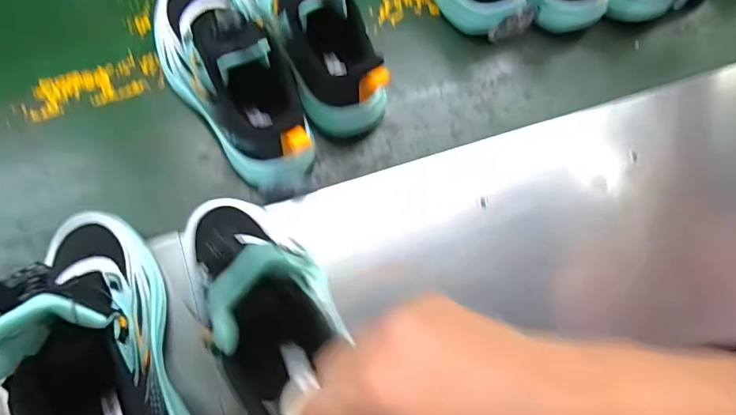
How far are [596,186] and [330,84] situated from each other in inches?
10.29

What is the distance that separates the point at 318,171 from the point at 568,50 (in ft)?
0.974

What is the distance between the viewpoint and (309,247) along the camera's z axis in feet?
1.320

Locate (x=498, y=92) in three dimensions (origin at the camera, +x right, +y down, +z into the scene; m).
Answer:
(0.126, -0.114, 0.488)

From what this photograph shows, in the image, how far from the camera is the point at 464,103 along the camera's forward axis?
1.567ft

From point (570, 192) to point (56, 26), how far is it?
65.4cm

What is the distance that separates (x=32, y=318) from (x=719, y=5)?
72.1 centimetres

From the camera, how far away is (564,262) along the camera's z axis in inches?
17.94

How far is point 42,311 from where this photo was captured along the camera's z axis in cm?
22.2

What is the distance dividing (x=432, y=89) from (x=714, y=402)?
0.346 metres

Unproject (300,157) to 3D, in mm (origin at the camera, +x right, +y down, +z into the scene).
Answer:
(-57, -42, 396)

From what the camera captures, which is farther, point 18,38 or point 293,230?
point 18,38

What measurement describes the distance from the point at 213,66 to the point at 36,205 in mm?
203

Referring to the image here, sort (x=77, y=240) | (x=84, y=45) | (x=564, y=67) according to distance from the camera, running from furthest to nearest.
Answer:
(x=84, y=45) > (x=564, y=67) > (x=77, y=240)

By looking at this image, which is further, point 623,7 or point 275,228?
point 623,7

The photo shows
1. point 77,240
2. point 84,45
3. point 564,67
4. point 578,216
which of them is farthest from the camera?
point 84,45

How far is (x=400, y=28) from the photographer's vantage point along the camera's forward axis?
1.619 ft

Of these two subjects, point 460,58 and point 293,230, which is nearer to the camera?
point 293,230

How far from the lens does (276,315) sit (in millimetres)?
293

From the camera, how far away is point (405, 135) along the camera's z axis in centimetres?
46.0

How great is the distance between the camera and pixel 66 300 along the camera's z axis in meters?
0.234

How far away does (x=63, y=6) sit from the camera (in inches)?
23.68

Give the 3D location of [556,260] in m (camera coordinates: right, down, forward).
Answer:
(0.163, 0.045, 0.453)
